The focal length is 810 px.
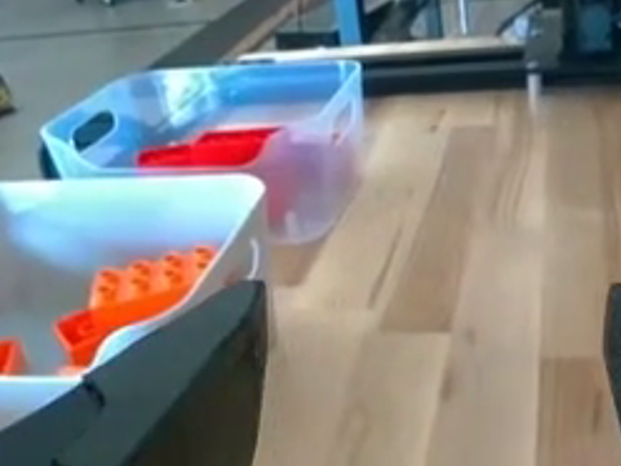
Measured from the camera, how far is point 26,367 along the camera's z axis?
1.423 ft

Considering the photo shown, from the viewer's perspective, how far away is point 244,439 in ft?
0.311

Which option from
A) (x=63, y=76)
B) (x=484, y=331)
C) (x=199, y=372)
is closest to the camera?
(x=199, y=372)

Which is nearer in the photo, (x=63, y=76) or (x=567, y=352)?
(x=567, y=352)

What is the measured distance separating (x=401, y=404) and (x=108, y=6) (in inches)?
220.58

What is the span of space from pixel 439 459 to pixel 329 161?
0.223 meters

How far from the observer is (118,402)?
2.87 inches

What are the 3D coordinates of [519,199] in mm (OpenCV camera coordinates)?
(137, -22, 520)

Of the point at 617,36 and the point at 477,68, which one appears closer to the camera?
the point at 617,36

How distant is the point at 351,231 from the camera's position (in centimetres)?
52.0

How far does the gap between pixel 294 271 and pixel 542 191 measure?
0.175 meters

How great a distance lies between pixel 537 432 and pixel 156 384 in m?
0.286

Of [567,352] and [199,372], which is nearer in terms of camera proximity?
[199,372]

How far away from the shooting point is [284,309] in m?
0.450

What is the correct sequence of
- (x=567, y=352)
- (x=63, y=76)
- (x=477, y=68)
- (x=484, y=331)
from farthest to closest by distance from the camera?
(x=63, y=76) → (x=477, y=68) → (x=484, y=331) → (x=567, y=352)

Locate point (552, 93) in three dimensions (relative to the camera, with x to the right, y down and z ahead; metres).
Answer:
(0.211, -0.121, 0.685)

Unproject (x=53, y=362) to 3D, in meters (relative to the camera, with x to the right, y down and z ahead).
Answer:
(-0.131, 0.066, 0.435)

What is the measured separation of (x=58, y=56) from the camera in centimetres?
504.0

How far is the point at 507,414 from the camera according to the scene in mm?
345

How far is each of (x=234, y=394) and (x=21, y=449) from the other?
0.028 meters

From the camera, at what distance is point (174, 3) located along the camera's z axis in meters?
5.361

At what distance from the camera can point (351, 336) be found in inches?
16.41
